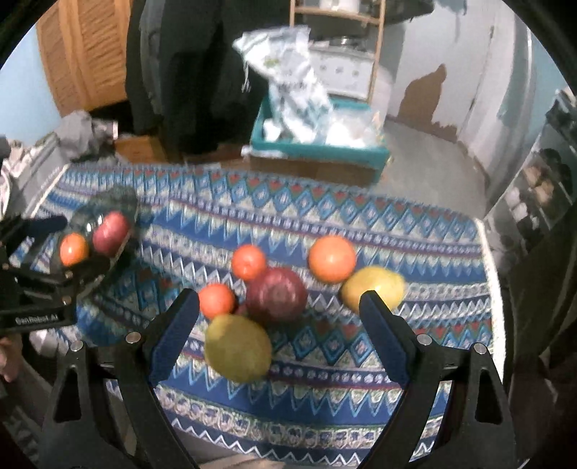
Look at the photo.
Please estimate how far point (x=127, y=105) lies from the dark red apple at (x=277, y=288).
1094 millimetres
Please estimate how far point (x=369, y=344) lies from the yellow pear at (x=238, y=348).
166 millimetres
Please estimate how far point (x=219, y=194) lies from point (x=410, y=203).
328 millimetres
Please estimate how far point (x=259, y=347) lies from point (x=428, y=299).
251 millimetres
Where along the depth axis is point (x=127, y=105), counting from the camera?
736 millimetres
What distance separates the yellow pear at (x=238, y=348) from the camera?
183 millimetres
